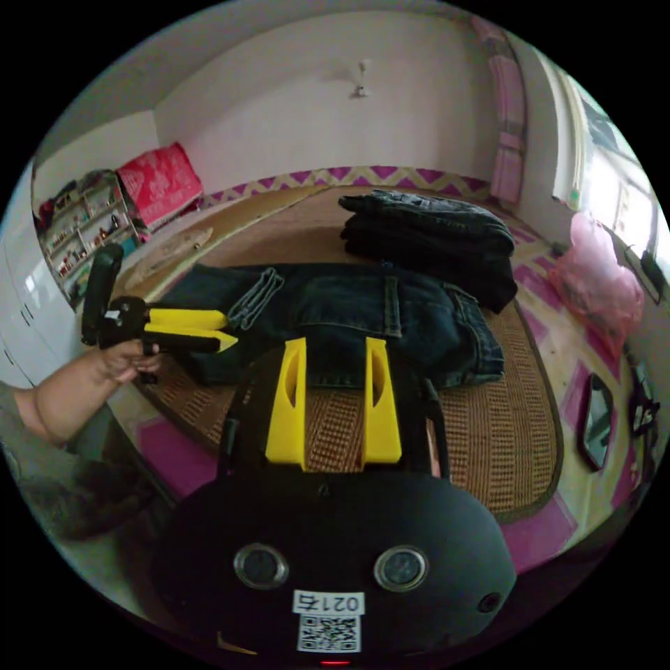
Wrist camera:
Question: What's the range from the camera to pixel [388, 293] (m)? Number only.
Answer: 0.302

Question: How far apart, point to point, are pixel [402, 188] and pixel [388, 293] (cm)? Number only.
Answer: 161.8

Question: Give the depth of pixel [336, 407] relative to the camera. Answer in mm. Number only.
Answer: 234

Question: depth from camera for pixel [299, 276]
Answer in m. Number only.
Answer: 0.395

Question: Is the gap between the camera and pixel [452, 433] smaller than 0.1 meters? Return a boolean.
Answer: false

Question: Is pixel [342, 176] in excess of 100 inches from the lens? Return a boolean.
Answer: false

